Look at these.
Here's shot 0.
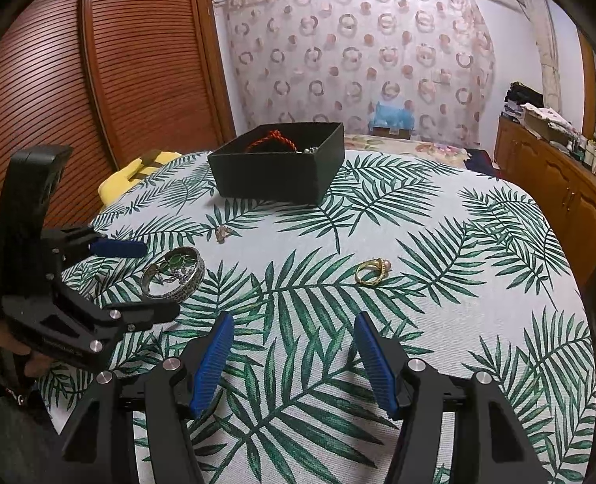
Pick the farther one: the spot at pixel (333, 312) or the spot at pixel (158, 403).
The spot at pixel (333, 312).
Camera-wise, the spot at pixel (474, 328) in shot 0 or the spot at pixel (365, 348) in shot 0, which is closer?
The spot at pixel (365, 348) in shot 0.
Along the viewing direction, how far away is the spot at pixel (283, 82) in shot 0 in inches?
About 72.9 inches.
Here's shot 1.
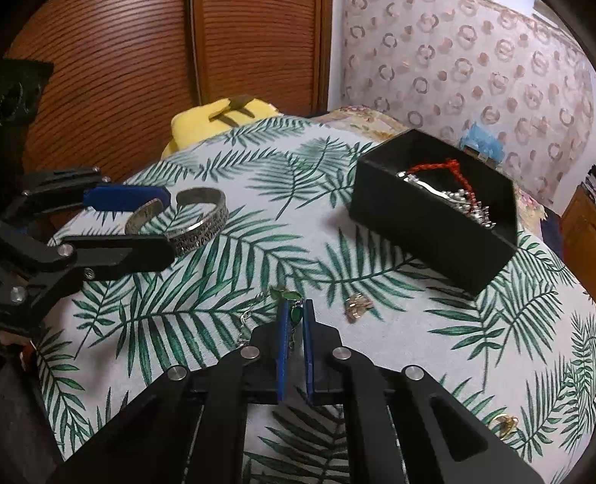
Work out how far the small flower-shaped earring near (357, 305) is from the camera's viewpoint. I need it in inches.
About 5.5 inches.
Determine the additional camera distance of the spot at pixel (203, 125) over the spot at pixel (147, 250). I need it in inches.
About 17.4 inches.
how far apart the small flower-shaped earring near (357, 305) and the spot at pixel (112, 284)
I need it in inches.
About 7.6 inches.
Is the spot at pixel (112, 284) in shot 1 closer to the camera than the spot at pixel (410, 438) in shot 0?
No.
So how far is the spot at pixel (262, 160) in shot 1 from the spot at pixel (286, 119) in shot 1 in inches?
About 6.3 inches.
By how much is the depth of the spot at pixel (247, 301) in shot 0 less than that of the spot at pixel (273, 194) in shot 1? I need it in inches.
2.1 inches.
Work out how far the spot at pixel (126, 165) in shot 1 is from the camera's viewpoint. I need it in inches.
About 25.0 inches.
